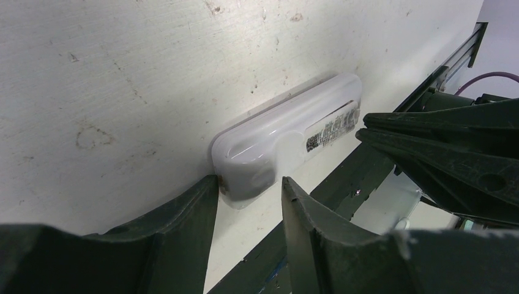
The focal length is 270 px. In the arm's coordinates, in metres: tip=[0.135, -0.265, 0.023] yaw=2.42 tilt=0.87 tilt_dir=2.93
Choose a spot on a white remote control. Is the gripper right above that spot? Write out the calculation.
White remote control: pixel (287, 144)
Spot straight below the gripper: (248, 180)
Gap right in the image ≈ 0.026 m
Gap up in the image ≈ 0.015 m
Image right, in the arm's axes = (cos(yaw), sin(yaw)) = (cos(2.42), sin(2.42)) = (-0.751, 0.661)
Image up, in the arm's axes = (-sin(yaw), cos(yaw)) = (-0.661, -0.751)
Move = gap right × image right + gap up × image up = 0.026 × (-0.751, 0.661) + 0.015 × (-0.661, -0.751) = (-0.029, 0.006) m
Target = tip + move = (0.135, -0.265) + (-0.029, 0.006) = (0.106, -0.259) m
Length of the move = √((-0.029)² + 0.006²) = 0.030 m
Lined up (within 0.02 m)? 0.030 ≥ 0.02, so no
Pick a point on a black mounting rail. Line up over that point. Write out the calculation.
Black mounting rail: pixel (343, 184)
Spot straight below the gripper: (248, 180)
Gap right in the image ≈ 0.161 m
Gap up in the image ≈ -0.093 m
Image right, in the arm's axes = (cos(yaw), sin(yaw)) = (cos(2.42), sin(2.42)) = (-0.751, 0.661)
Image up, in the arm's axes = (-sin(yaw), cos(yaw)) = (-0.661, -0.751)
Move = gap right × image right + gap up × image up = 0.161 × (-0.751, 0.661) + (-0.093) × (-0.661, -0.751) = (-0.059, 0.176) m
Target = tip + move = (0.135, -0.265) + (-0.059, 0.176) = (0.076, -0.089) m
Length of the move = √((-0.059)² + 0.176²) = 0.186 m
Lined up to begin with (within 0.02 m)? 0.186 ≥ 0.02, so no
